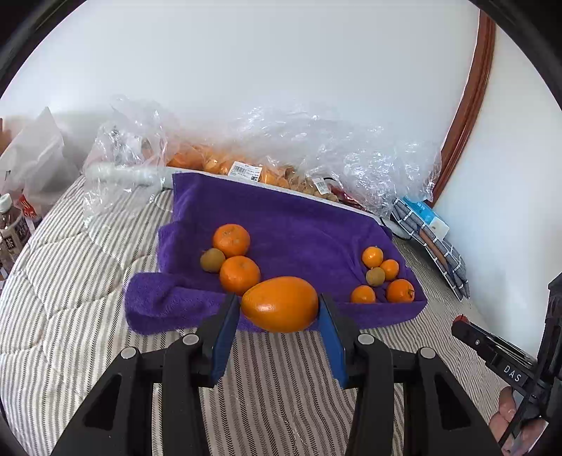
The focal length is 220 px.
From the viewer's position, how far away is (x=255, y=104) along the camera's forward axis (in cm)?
37.9

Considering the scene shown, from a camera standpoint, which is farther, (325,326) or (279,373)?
(279,373)

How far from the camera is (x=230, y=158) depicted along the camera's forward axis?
383mm

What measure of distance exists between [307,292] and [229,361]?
0.332 ft

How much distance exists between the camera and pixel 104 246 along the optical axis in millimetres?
189

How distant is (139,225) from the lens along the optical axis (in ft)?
0.759

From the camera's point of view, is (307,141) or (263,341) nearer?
(263,341)

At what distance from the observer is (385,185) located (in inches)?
15.76

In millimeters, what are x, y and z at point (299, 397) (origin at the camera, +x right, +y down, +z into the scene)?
(19, 130, 147)

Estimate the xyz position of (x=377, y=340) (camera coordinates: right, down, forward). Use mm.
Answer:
(40, 39, 74)

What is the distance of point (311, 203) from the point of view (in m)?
0.351

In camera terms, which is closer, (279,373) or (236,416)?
(236,416)

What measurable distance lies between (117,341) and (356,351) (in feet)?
0.577

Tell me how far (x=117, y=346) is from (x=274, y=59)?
515 millimetres

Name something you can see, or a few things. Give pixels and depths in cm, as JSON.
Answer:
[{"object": "purple towel", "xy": [291, 221], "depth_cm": 33.3}, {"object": "brownish fruit", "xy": [212, 259], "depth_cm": 20.5}, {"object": "large oval orange fruit", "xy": [280, 303], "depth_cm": 10.4}]

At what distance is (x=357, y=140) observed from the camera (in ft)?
1.355

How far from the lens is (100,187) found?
0.194 metres

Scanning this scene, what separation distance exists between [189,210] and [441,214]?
774mm
